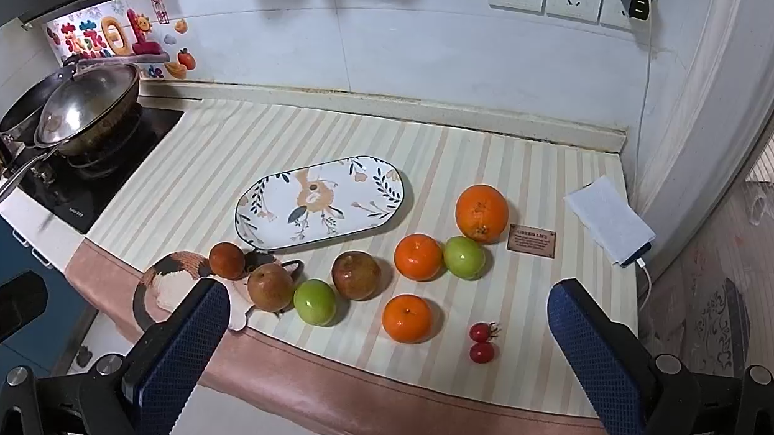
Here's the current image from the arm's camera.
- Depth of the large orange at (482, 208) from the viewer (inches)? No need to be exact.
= 20
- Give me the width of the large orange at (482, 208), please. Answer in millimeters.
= 78
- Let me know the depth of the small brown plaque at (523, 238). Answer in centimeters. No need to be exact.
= 55
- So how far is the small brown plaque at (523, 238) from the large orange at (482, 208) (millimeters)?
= 98
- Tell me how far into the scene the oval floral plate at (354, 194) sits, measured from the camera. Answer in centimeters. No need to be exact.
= 63
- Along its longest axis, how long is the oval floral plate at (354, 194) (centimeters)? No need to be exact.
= 28
